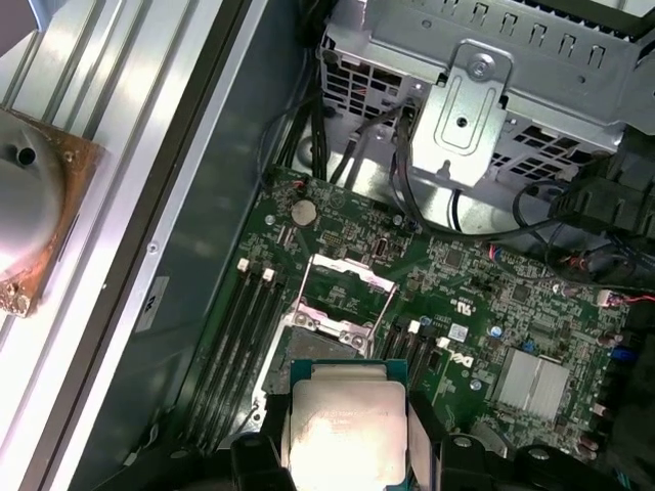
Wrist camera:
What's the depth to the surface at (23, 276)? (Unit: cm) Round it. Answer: 33
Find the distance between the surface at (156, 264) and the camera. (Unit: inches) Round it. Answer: 7
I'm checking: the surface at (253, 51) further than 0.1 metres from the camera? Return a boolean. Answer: true
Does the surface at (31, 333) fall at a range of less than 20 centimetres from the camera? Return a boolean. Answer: false
